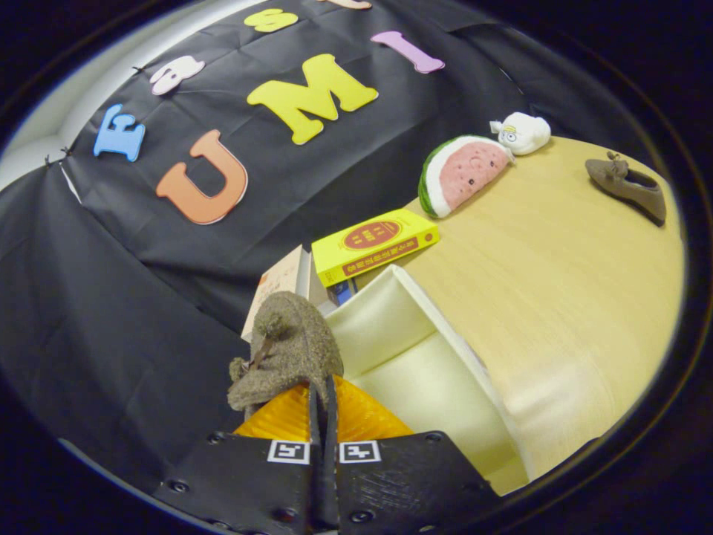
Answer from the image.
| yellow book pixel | (373, 241) |
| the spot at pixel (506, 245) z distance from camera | 36.8 centimetres |
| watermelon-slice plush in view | true |
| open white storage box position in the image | (445, 371) |
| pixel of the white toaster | not found |
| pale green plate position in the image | no pale green plate in view |
